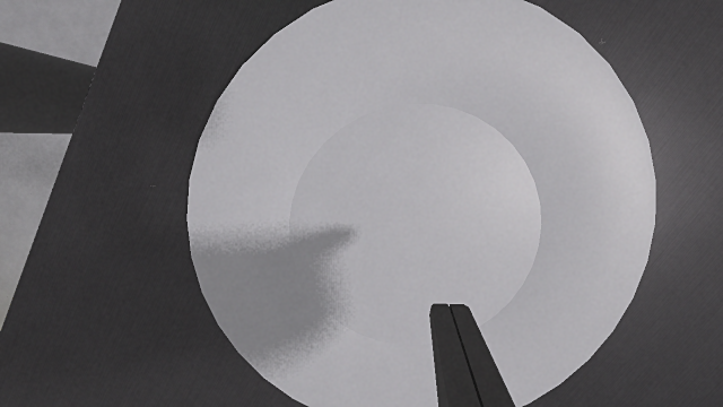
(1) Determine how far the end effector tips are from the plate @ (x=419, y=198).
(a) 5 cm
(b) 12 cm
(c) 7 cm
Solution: c
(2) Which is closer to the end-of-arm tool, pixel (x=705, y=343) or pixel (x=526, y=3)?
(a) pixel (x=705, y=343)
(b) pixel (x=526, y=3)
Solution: b
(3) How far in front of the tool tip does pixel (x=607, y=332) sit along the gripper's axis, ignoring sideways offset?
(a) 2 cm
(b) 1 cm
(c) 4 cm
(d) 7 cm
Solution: c
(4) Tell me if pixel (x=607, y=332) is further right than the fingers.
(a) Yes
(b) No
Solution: a
